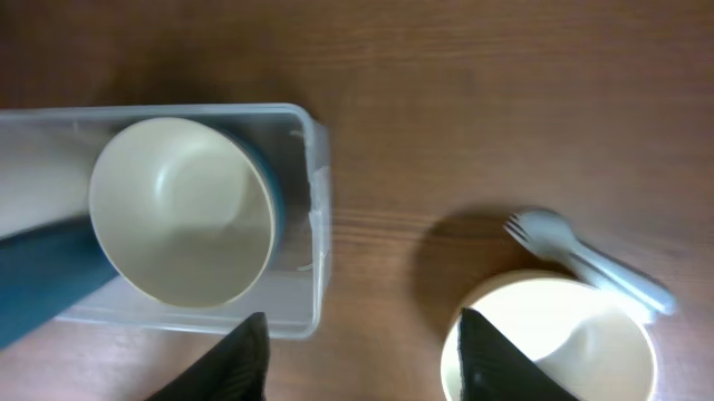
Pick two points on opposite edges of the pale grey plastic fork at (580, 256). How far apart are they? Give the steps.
Real size ≈ 17.0 cm
Opposite edges: (515, 214), (667, 314)
Size in pixels = √((667 − 515)² + (314 − 214)²) = 182 px
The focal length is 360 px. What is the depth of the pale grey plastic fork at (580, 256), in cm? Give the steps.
Distance = focal length × real size ÷ size in pixels = 360 × 17.0 ÷ 182 = 33.6 cm
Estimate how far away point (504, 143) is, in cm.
33.3
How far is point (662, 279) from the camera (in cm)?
33.2
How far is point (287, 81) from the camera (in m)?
0.35
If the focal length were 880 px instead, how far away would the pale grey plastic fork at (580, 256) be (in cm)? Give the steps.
Distance = focal length × real size ÷ size in pixels = 880 × 17.0 ÷ 182 = 82.2 cm
